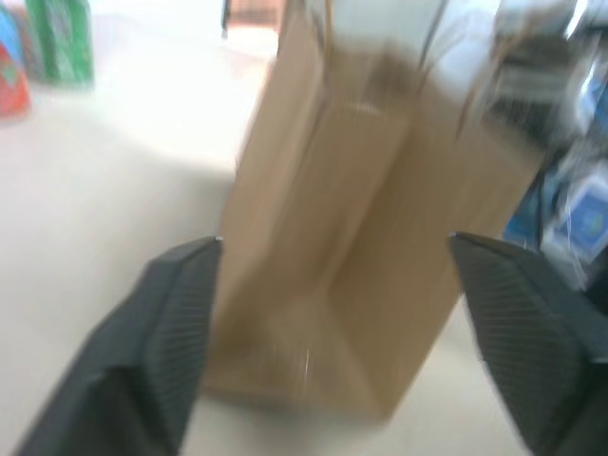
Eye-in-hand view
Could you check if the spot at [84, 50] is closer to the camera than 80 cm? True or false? True
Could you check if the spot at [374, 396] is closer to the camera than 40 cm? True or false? True
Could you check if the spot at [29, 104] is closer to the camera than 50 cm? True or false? True
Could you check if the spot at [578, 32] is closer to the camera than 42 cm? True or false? True
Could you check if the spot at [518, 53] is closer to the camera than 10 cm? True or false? False
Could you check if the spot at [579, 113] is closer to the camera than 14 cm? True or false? False
